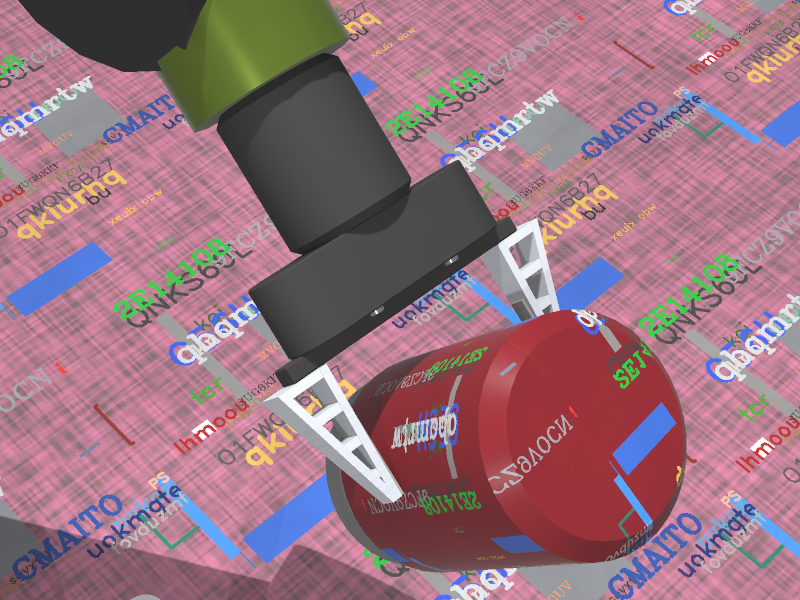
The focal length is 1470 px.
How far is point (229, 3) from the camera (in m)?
0.447
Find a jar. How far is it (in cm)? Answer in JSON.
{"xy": [519, 449], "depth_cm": 42.7}
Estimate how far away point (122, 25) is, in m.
0.459
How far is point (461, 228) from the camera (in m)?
0.484
